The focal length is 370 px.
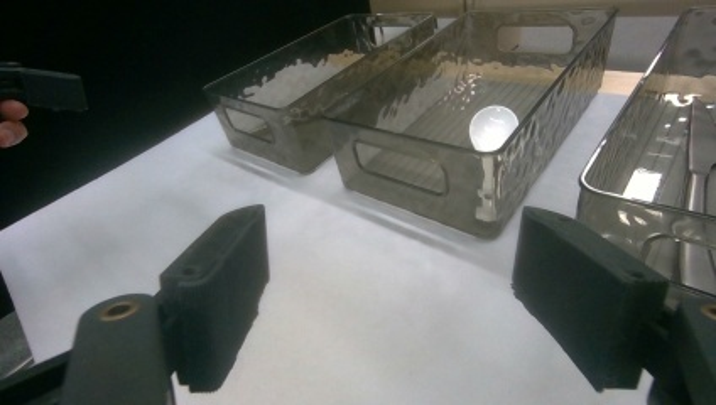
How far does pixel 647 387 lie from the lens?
17.5cm

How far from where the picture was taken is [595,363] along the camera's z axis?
0.070m

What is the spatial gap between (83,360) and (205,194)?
0.368 meters

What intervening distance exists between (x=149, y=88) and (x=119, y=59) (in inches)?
3.05

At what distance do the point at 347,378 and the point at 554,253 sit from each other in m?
0.166

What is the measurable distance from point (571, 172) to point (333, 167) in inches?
8.42

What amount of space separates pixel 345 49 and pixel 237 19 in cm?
48.5

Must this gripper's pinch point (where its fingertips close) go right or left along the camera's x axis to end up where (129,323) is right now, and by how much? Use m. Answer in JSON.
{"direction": "left", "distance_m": 0.045}

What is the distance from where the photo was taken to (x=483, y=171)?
0.223 meters

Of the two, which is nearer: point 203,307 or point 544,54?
point 203,307

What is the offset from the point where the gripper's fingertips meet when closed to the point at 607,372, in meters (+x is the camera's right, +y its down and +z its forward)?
(0.038, 0.025, -0.044)

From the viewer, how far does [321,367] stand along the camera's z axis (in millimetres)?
219

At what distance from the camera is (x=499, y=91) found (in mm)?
417

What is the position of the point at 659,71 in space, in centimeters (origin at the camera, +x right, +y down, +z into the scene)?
(23.1, -10.0, 27.9)

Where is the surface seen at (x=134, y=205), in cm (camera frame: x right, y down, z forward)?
(-25.0, 0.3, 41.0)

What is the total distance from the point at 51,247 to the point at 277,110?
0.284 m

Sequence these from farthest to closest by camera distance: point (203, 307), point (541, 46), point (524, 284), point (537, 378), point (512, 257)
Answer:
point (541, 46) > point (512, 257) > point (537, 378) > point (524, 284) > point (203, 307)

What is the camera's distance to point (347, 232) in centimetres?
30.3

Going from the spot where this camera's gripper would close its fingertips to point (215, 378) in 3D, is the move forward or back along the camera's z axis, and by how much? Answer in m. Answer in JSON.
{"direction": "back", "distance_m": 0.044}

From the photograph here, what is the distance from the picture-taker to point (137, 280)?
0.313m

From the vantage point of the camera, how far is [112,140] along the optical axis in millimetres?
759

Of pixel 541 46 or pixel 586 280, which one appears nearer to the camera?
pixel 586 280

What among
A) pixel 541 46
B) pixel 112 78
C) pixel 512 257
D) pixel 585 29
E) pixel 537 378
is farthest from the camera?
pixel 112 78

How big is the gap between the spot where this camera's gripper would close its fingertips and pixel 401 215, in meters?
0.193

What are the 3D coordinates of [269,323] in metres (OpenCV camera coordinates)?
(-0.060, 0.083, 0.251)

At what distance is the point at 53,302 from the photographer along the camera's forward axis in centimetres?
31.6

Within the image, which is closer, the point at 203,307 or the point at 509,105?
the point at 203,307
